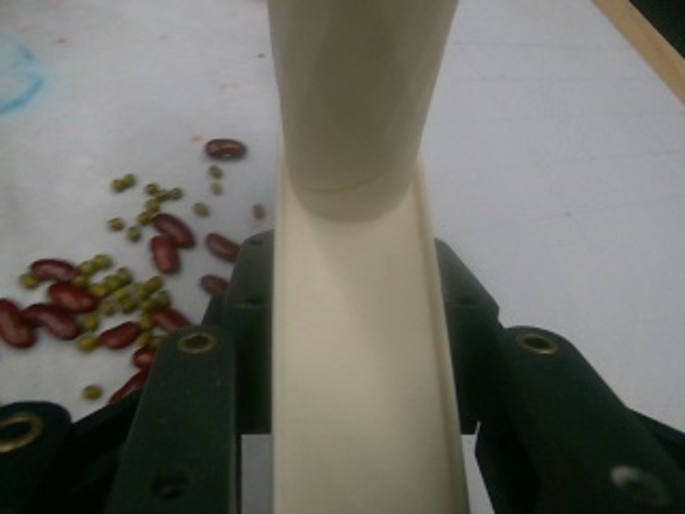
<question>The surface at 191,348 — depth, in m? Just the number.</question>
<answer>0.070</answer>
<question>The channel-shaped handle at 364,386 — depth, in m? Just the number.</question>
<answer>0.072</answer>
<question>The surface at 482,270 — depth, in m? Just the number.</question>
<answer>0.192</answer>
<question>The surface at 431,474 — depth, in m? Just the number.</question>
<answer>0.066</answer>
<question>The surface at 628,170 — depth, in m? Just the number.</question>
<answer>0.261</answer>
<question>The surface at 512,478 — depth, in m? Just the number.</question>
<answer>0.065</answer>
